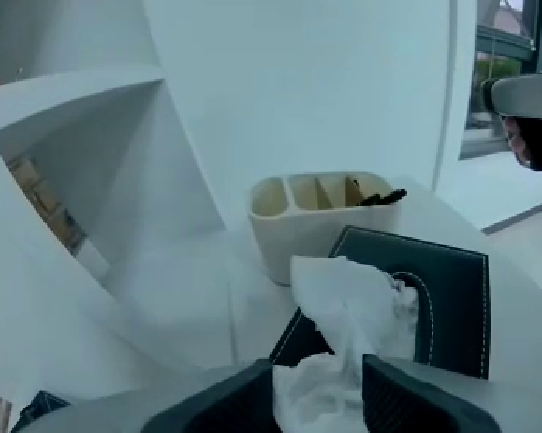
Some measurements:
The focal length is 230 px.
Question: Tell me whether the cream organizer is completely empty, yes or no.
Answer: No, it holds black items.

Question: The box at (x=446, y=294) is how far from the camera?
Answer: 12 cm

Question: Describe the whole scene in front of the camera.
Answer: A gripper's dark jaws are closing around a crumpled white tissue in front of a dark, stitched, leather-look case on a white surface. Behind it stands a cream organizer with several compartments and some black items in it. A white wall fills the background, with a window at the upper right and a recessed shelf on the left.

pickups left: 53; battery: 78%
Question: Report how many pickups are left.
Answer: There are 53 pickups left.

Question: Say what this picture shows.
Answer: A gripper is at a white tissue by a dark stitched case, with a cream divided organizer behind it on a white surface.

